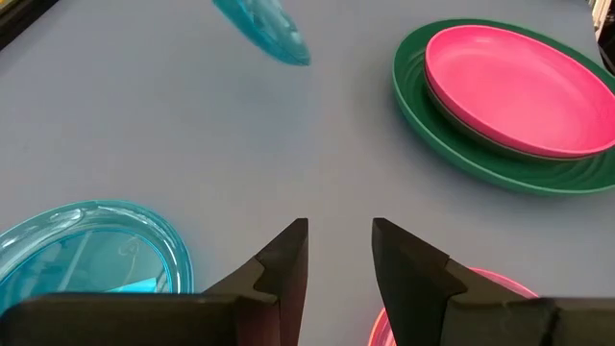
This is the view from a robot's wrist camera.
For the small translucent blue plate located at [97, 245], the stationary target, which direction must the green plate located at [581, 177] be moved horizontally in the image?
left
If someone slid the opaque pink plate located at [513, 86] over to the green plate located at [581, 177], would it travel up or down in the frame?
down
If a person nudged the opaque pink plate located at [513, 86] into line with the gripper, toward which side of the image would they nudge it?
left
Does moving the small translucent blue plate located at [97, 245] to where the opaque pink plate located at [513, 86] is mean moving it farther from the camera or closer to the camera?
farther
